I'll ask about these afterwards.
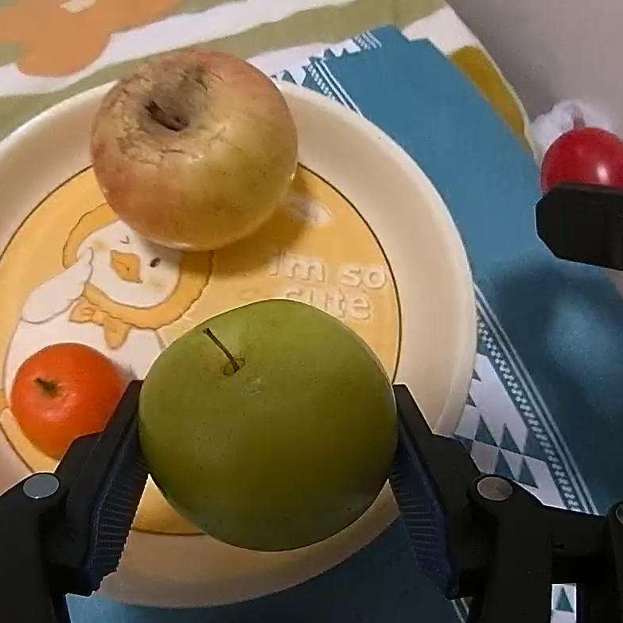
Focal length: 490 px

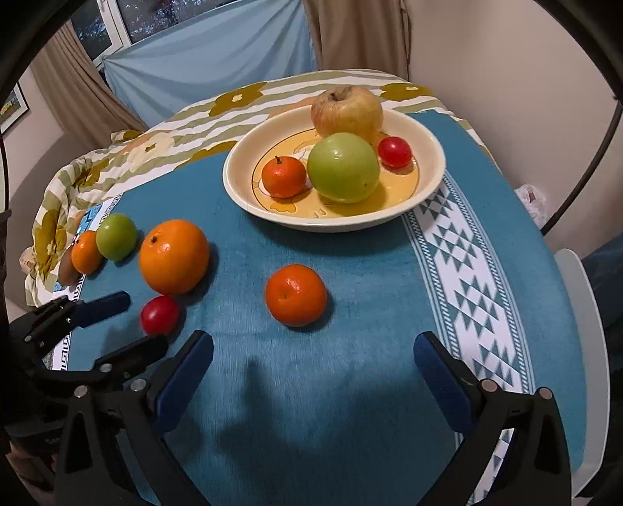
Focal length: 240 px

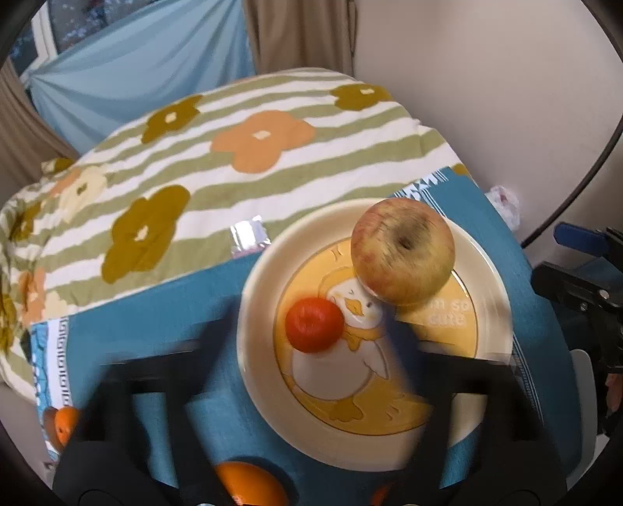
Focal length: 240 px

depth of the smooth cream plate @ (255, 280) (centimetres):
15.5
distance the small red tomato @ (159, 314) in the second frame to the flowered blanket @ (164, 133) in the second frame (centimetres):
111.1
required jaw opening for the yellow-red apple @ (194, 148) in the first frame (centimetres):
6.5
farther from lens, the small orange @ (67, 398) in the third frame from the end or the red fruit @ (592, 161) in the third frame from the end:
small orange
